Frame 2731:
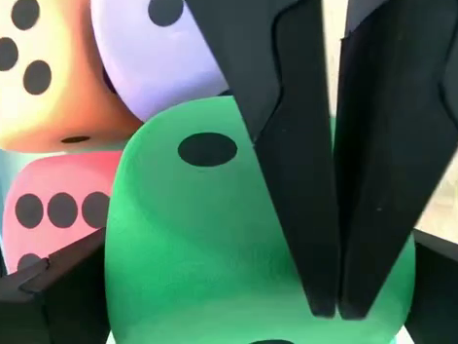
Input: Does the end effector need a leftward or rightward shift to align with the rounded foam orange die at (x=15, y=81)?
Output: left
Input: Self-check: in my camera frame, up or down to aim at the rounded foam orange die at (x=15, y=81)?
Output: up
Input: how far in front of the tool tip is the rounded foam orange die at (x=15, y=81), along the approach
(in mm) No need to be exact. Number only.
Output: 55
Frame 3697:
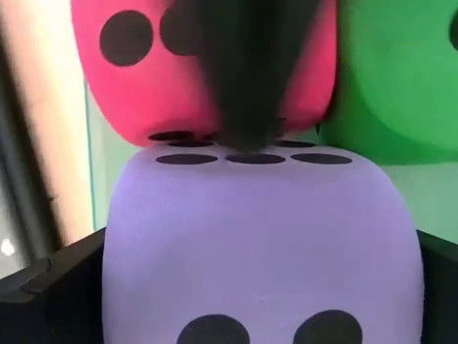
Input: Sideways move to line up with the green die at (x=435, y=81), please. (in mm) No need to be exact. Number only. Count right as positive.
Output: 44
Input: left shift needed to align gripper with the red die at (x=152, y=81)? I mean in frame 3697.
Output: Yes
